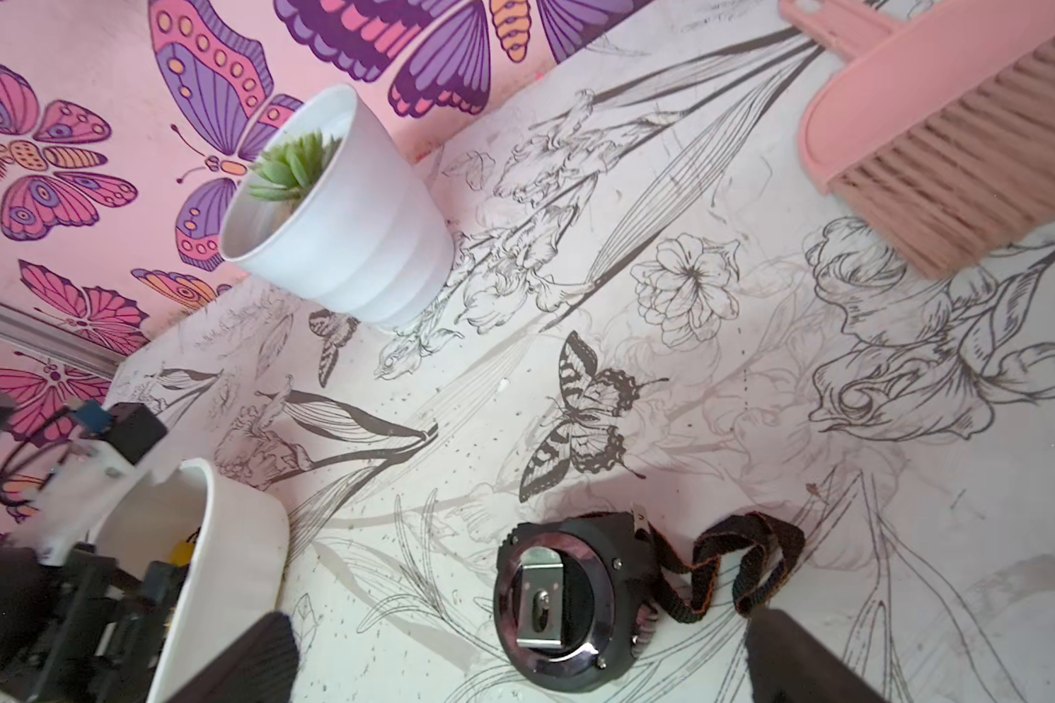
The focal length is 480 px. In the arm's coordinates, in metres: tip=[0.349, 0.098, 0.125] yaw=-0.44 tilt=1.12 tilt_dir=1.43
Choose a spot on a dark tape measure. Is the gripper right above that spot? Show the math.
Dark tape measure: at (581, 584)
Going straight down, the gripper lands at: (687, 667)
Offset right in the image ≈ -0.026 m
Offset up in the image ≈ 0.024 m
Image right, in the arm's axes = (cos(yaw), sin(yaw)) = (cos(-0.44), sin(-0.44)) = (0.905, -0.426)
Image up, in the arm's axes = (-sin(yaw), cos(yaw)) = (0.426, 0.905)
Move = offset right × image right + offset up × image up = -0.026 × (0.905, -0.426) + 0.024 × (0.426, 0.905) = (-0.013, 0.033) m
Target = tip + move = (0.349, 0.098) + (-0.013, 0.033) = (0.336, 0.131) m
Length of the move = √((-0.013)² + 0.033²) = 0.035 m
Lined up (within 0.02 m)? 0.035 ≥ 0.02, so no
